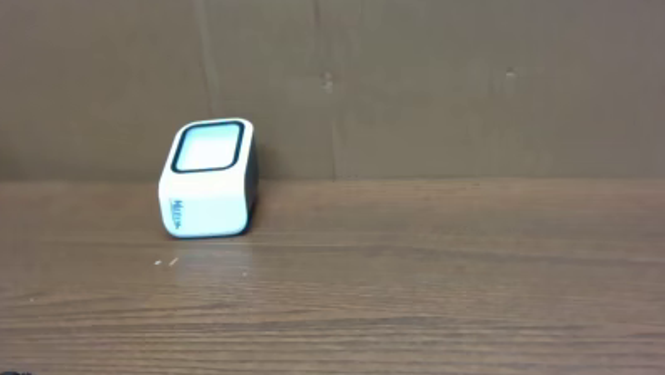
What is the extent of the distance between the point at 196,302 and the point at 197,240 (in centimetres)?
10.9

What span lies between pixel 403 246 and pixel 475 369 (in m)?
0.161

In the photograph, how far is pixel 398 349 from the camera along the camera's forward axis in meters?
0.371

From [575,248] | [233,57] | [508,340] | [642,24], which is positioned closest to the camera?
[508,340]

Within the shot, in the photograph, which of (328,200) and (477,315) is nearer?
(477,315)

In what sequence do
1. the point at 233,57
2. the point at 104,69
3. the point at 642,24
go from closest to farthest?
the point at 642,24
the point at 233,57
the point at 104,69

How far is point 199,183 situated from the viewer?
1.735 feet

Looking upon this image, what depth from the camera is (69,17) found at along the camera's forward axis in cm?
65.6

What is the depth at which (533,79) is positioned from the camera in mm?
559

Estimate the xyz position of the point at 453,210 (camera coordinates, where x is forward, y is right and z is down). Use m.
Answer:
(0.551, 0.120, 0.023)

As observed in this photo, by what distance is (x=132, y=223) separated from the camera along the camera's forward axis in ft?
1.961

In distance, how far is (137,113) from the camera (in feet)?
2.250

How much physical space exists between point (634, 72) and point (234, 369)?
45.7 centimetres

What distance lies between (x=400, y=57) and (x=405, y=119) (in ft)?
0.221

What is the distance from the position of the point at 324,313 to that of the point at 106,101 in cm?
45.0

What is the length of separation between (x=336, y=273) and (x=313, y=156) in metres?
0.217

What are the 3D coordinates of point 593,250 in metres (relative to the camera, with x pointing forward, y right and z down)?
(0.460, 0.217, 0.053)

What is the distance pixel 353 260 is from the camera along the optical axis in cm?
48.2

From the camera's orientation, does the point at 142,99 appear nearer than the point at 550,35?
No

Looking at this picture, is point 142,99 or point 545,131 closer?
point 545,131

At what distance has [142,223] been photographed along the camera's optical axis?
1.953 ft

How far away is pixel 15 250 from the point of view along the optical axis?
56.5cm

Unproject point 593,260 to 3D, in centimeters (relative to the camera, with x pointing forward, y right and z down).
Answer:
(44.8, 21.1, 5.9)
